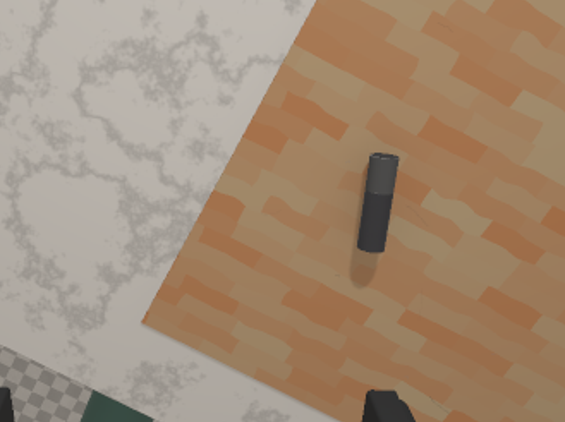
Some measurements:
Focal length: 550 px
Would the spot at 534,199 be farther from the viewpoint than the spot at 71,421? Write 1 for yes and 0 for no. 0
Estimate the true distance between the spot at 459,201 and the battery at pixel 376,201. 2.4 in.
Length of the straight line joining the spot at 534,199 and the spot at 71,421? 43.2 in.
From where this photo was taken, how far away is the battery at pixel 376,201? 14.8 in.
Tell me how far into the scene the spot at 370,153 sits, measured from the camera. 15.1 in.
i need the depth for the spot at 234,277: 15.8 in.
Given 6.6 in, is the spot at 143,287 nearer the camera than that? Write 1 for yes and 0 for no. 0
